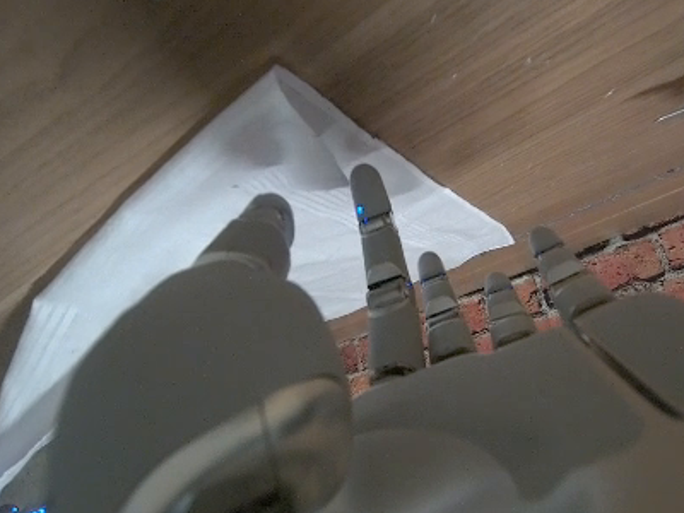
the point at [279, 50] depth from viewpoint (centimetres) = 12.6
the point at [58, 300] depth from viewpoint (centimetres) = 22.9
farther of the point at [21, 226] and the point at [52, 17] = point at [21, 226]
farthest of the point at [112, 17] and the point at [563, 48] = point at [563, 48]
